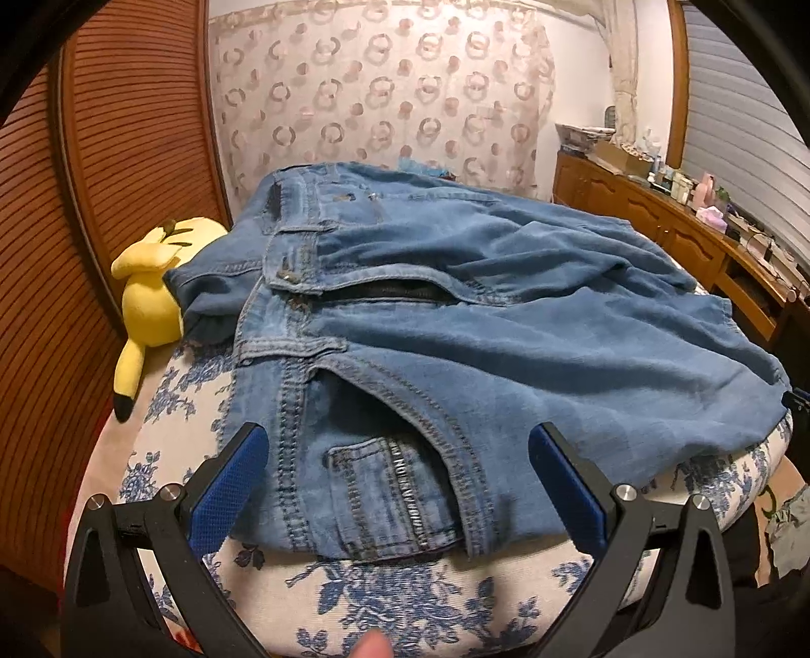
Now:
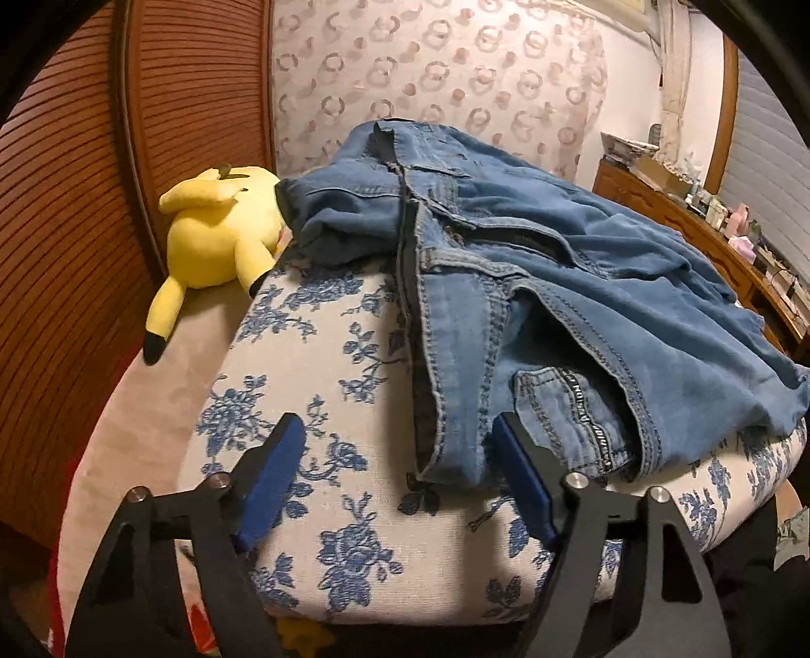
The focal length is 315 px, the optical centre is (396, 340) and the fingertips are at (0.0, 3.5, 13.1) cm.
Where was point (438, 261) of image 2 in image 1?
[246, 354]
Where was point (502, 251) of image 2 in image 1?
[354, 311]
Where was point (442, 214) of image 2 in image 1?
[282, 289]
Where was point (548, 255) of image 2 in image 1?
[420, 298]
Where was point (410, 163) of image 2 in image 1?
[284, 224]
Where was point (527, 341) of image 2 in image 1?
[353, 410]
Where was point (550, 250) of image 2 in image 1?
[424, 291]
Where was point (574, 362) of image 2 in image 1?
[407, 430]
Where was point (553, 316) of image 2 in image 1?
[362, 389]
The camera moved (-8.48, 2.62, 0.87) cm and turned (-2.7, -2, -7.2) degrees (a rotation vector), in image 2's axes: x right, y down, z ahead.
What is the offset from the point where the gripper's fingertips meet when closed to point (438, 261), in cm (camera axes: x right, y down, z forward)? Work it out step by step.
Match in image 1: (246, 354)
Lens distortion: too large to triangulate
Depth by eye ≈ 13.6 cm
Right of the camera = (x - centre x) × depth / focal length = (438 - 396) × 13.6 / 315 = 1.8 cm
Down from the camera = (y - centre y) × depth / focal length = (261 - 340) × 13.6 / 315 = -3.4 cm
Offset = (right, down, depth) - fingertips = (1.8, -3.4, 13.6) - (0.0, 3.5, 13.1) = (1.8, -6.9, 0.5) cm
Would closing now pinch that exact spot? no
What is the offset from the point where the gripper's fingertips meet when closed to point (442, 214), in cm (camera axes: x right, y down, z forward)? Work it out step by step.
Match in image 1: (282, 289)
Lens distortion: small
Corrected for the turn = (282, 289) rotated by (2.7, 2, 7.2) degrees = (301, 261)
Disparity in x = 301 - 442 = -141 px
Pixels from centre = 301 - 396 = -95 px
Depth = (focal length × move right - pixels from centre × move ahead) / disparity = (315 × (-8.48) - (-95) × 0.87) / (-141) = (-2671.2 - (-82.65)) / (-141) = -2588.55 / (-141) = 18.4 cm
Right of the camera ≈ 2.9 cm
Down from the camera ≈ -7.9 cm
Offset = (right, down, depth) - fingertips = (2.9, -7.9, 18.4) - (0.0, 3.5, 13.1) = (2.9, -11.4, 5.3) cm
Would closing now pinch that exact spot? no
